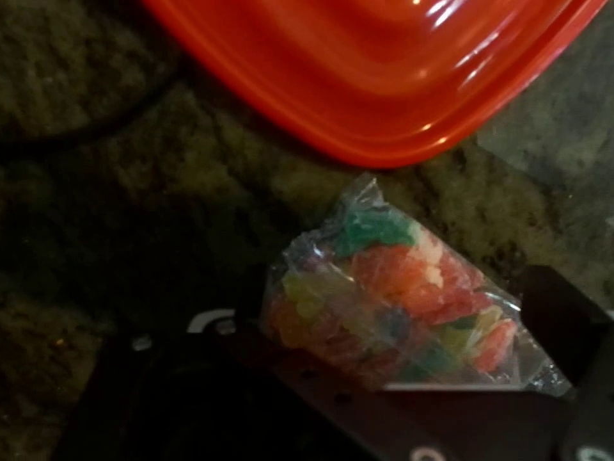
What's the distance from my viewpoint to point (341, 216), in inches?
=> About 7.1 inches
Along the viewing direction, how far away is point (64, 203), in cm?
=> About 18.3 centimetres
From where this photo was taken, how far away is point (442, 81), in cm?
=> About 17.0 centimetres
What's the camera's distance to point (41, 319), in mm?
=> About 202 millimetres
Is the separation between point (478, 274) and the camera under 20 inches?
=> Yes
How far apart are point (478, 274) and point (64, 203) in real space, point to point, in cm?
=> About 17.1 centimetres
